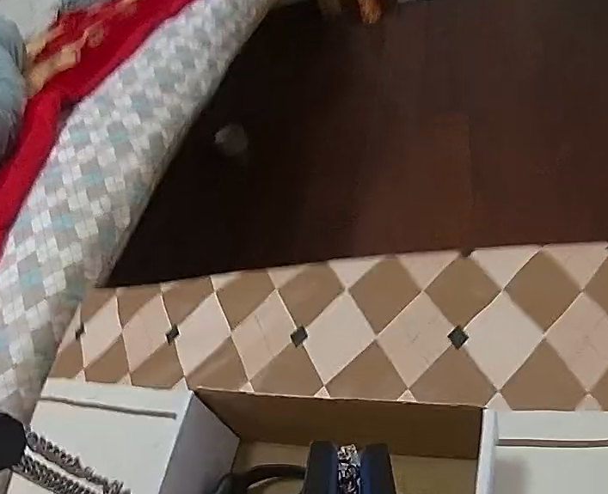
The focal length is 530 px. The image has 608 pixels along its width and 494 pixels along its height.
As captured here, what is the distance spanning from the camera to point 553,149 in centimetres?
110.7

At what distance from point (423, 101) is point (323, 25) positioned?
0.79 metres

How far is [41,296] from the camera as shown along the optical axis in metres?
0.57

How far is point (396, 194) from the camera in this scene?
1.16 metres

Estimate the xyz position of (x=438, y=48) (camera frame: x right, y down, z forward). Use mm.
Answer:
(410, -643, 1571)

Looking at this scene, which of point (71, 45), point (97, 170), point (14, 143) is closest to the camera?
point (97, 170)

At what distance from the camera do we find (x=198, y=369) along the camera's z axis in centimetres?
41.2

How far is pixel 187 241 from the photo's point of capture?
1.28 meters

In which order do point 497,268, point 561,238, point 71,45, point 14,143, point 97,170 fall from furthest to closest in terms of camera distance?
point 71,45, point 561,238, point 14,143, point 97,170, point 497,268

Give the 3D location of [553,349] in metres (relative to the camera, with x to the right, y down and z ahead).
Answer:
(0.168, 0.066, 0.324)

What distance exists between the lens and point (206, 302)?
458 mm

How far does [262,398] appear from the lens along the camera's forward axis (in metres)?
0.30

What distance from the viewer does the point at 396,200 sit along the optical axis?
114.2 cm

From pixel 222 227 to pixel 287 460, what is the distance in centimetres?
98.3

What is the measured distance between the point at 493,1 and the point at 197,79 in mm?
1350

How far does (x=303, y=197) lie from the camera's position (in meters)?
1.25

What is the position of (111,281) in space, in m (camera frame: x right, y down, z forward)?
(-0.487, 0.076, 1.278)

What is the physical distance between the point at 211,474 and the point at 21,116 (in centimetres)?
81.1

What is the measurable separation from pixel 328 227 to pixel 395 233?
155mm

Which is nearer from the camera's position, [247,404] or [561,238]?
[247,404]

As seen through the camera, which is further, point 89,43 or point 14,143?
point 89,43

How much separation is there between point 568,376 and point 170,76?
80.3cm

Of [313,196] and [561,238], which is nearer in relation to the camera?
[561,238]
